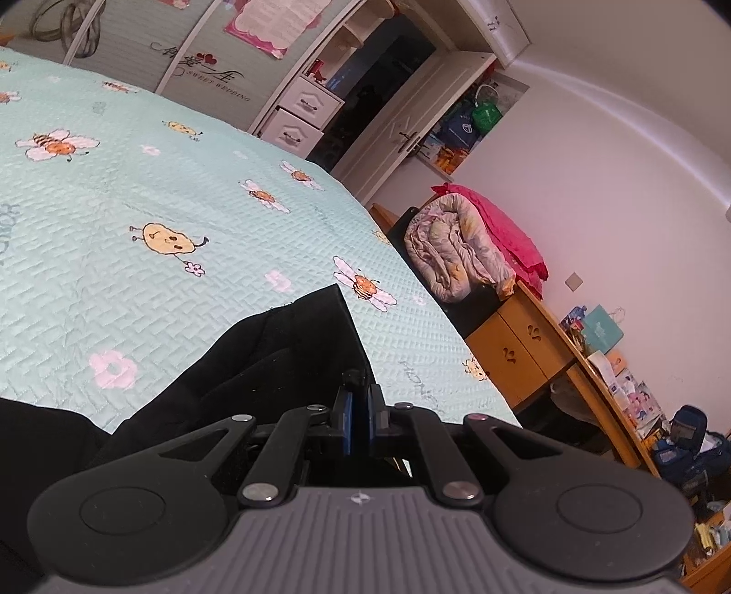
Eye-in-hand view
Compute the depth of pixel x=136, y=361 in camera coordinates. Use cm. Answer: Depth: 30.2 cm.
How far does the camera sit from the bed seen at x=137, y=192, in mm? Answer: The depth is 483 mm.
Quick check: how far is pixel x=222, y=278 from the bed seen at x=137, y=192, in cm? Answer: Just about 24.1 cm.
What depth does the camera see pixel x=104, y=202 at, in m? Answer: Maybe 0.408 m.
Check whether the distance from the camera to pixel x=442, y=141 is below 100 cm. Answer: no
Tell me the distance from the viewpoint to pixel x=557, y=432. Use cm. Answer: That's 136.8 cm.
